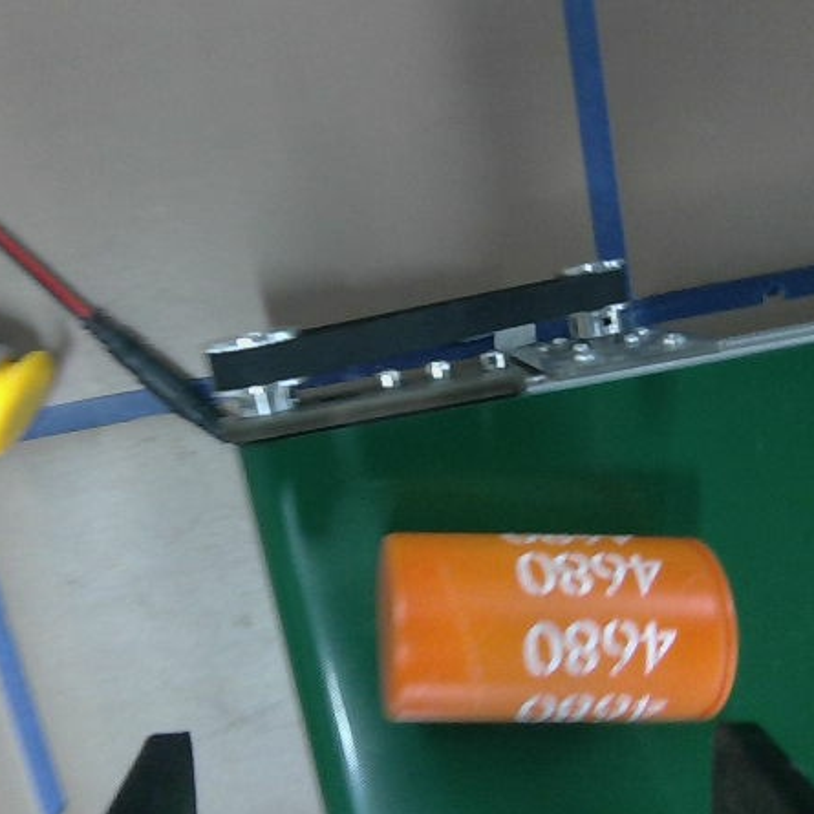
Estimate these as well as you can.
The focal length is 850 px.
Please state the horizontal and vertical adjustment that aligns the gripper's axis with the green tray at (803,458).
10.1 centimetres right / 4.5 centimetres up
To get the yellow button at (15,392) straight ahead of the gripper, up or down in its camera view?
up
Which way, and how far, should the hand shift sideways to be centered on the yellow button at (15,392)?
12.4 centimetres left
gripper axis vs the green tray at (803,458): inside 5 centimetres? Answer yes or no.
no
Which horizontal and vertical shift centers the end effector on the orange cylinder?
1.7 centimetres right / 0.9 centimetres up
